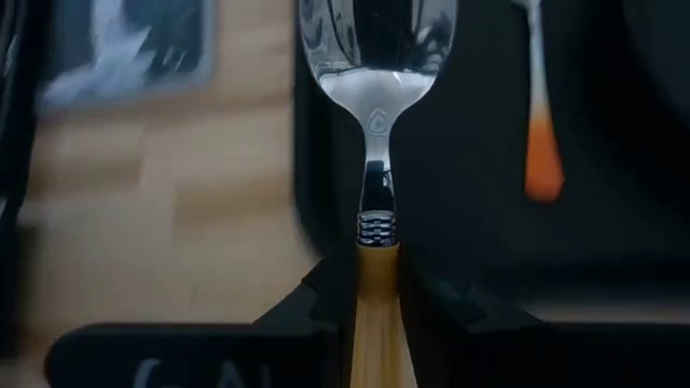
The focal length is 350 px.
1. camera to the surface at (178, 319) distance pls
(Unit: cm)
20.5
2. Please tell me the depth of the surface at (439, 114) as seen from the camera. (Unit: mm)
211
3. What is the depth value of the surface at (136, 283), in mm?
213
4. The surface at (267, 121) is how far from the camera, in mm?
220
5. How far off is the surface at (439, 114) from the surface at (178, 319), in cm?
19.8
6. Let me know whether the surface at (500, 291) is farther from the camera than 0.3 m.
Nope
